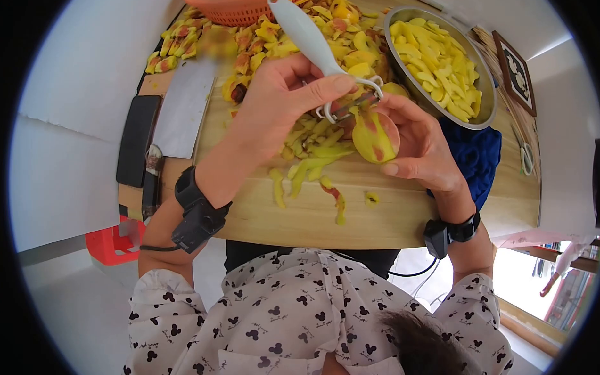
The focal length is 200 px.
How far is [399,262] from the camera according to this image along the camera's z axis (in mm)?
1038

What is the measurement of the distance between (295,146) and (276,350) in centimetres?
24.5

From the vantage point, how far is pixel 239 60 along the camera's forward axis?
0.803ft

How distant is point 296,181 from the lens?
26.3 centimetres

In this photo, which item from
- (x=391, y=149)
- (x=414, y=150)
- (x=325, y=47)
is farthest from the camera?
(x=414, y=150)

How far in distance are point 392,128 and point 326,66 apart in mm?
81

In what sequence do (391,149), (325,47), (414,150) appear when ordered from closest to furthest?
(325,47) → (391,149) → (414,150)

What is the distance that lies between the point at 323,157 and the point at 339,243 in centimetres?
12.2

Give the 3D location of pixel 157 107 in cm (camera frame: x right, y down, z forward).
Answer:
(-24.8, -13.5, 25.4)

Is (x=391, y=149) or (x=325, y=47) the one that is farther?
(x=391, y=149)

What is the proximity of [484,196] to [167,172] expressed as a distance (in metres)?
0.56

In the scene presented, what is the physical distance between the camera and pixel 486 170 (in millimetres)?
224

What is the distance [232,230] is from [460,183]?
12.38 inches

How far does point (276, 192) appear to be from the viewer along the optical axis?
26.6cm

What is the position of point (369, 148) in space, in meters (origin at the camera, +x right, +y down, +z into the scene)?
(0.060, -0.034, 0.160)

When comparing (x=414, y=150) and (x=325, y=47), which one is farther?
(x=414, y=150)

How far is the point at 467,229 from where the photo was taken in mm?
202

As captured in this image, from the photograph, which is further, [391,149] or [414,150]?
[414,150]

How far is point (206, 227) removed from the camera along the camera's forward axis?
0.525 ft

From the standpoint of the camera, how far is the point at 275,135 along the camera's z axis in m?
0.16

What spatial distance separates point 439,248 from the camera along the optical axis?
22.9cm

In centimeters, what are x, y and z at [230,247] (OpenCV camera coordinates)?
(-18.6, 15.9, 48.3)

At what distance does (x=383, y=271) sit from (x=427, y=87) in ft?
1.47
